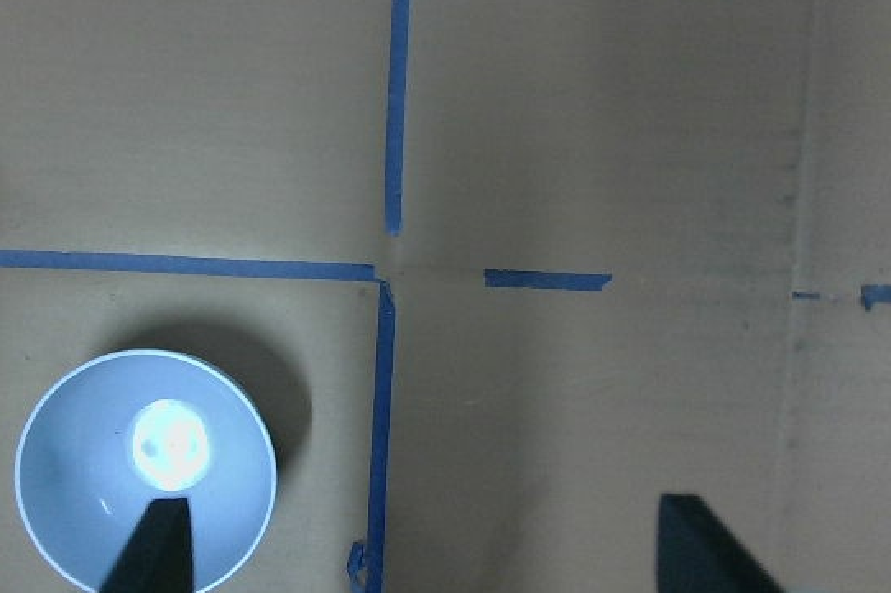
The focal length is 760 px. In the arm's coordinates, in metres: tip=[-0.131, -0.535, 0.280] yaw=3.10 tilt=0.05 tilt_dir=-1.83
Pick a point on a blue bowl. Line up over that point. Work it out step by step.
Blue bowl: at (140, 426)
Spot straight below the gripper: (386, 299)
Gap right in the image ≈ -0.145 m
Gap up in the image ≈ -0.073 m
Image right, in the arm's axes = (cos(yaw), sin(yaw)) = (cos(3.10), sin(3.10)) = (-0.999, 0.042)
Image up, in the arm's axes = (-sin(yaw), cos(yaw)) = (-0.042, -0.999)
Move = gap right · image right + gap up · image up = -0.145 · (-0.999, 0.042) + (-0.073) · (-0.042, -0.999) = (0.148, 0.067) m
New position = tip + move = (-0.131, -0.535) + (0.148, 0.067) = (0.017, -0.468) m
Distance to move = √(0.148² + 0.067²) = 0.162 m
Lined up already (within 0.02 m)? 0.162 ≥ 0.02, so no
